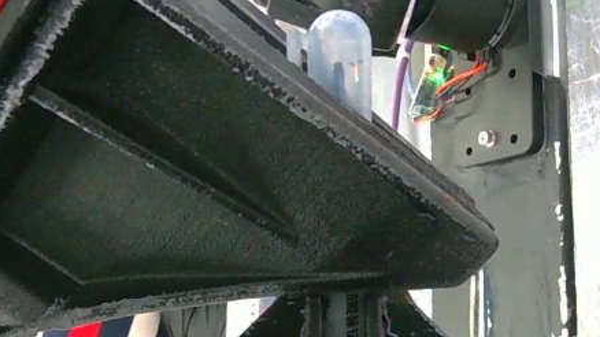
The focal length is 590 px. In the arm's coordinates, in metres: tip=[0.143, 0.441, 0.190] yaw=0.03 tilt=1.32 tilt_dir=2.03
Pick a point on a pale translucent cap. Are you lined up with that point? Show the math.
Pale translucent cap: at (340, 52)
Going straight down, the gripper lands at: (349, 264)
Offset right in the picture: about 0.038 m
Offset up in the picture: about 0.036 m
Picture right, in the arm's axes = (cos(yaw), sin(yaw)) = (cos(0.03), sin(0.03)) = (1.000, 0.030)
Picture up, in the arm's axes = (-sin(yaw), cos(yaw)) = (-0.030, 1.000)
Move = offset right * picture right + offset up * picture up = 0.038 * (1.000, 0.030) + 0.036 * (-0.030, 1.000) = (0.037, 0.037) m
Target = tip + move = (0.143, 0.441) + (0.037, 0.037) = (0.180, 0.478) m
Distance to move = sqrt(0.037^2 + 0.037^2) = 0.052 m
Lined up (within 0.02 m)? 0.052 >= 0.02, so no
